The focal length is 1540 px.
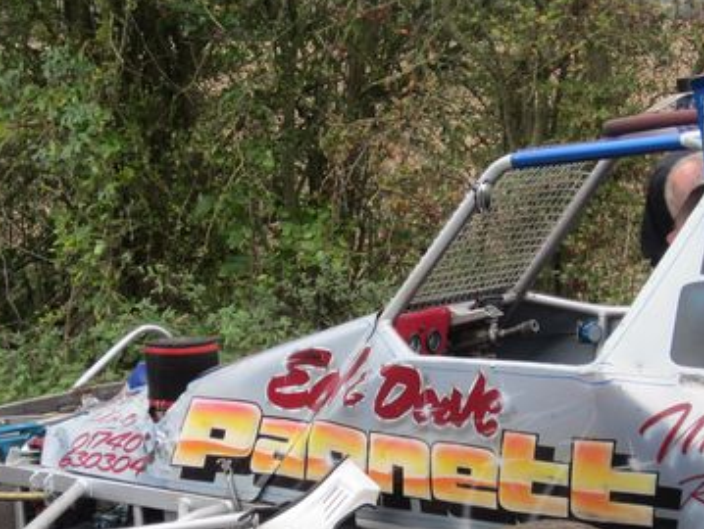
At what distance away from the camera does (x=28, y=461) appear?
19.7 ft

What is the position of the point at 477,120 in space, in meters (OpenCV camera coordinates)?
(0.81, -0.93, 9.95)

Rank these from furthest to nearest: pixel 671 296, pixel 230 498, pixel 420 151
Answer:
1. pixel 420 151
2. pixel 230 498
3. pixel 671 296

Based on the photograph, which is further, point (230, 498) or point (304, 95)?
point (304, 95)

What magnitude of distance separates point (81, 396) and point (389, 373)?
2.49 metres

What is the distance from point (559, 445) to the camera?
14.5 feet

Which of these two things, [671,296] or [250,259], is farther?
[250,259]

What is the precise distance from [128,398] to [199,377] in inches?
25.9

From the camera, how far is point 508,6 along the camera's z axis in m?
9.49

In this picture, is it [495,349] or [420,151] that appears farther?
[420,151]

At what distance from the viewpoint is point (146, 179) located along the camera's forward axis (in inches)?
451

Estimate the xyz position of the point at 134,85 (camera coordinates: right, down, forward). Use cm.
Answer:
(-161, -133, 1152)

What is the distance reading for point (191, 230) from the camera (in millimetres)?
11510

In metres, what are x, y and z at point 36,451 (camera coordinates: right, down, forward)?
(-1.24, 0.74, 6.06)

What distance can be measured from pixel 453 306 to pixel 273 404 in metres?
0.77

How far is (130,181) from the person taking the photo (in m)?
11.3

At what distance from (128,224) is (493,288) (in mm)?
5939

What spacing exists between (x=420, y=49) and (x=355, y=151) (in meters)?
0.93

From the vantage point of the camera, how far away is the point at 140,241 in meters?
11.6

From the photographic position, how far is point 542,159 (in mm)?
4806

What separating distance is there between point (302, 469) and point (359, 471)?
0.29 metres

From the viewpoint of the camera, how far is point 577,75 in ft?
31.3

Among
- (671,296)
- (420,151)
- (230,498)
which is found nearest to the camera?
(671,296)
